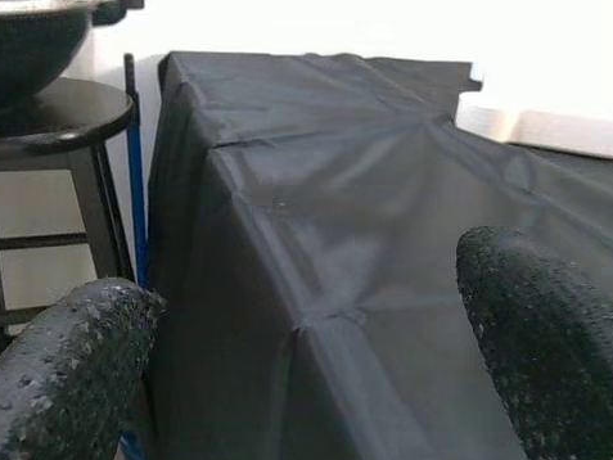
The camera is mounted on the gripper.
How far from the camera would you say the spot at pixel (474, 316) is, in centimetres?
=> 9.7 cm.
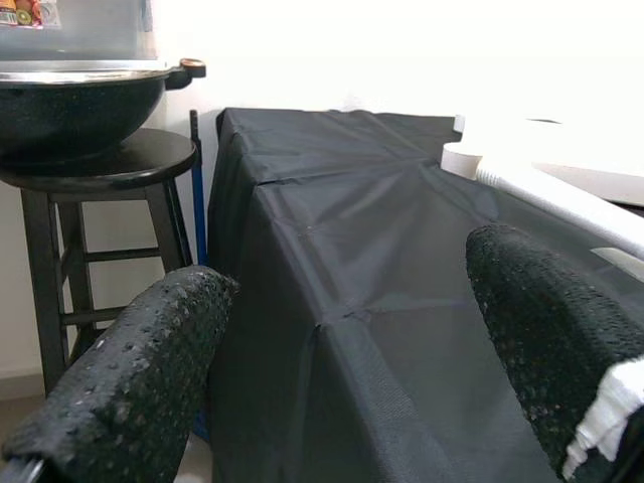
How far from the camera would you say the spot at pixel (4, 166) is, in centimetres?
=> 47.6 cm.
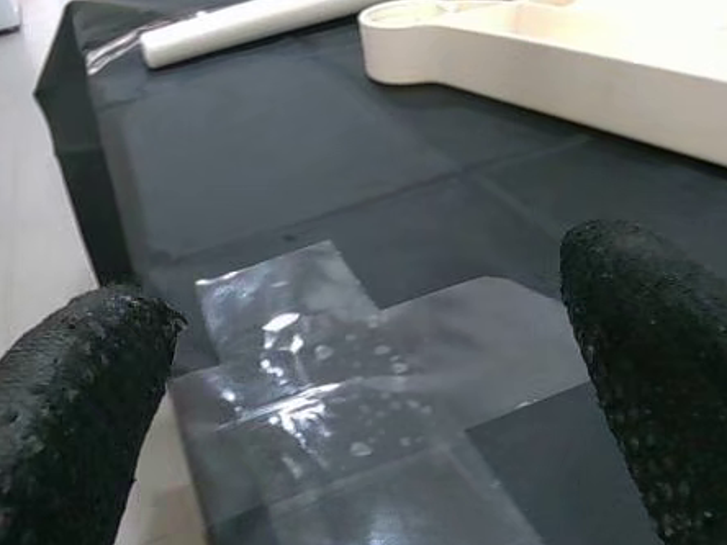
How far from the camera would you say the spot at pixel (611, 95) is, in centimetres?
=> 30.5 cm.
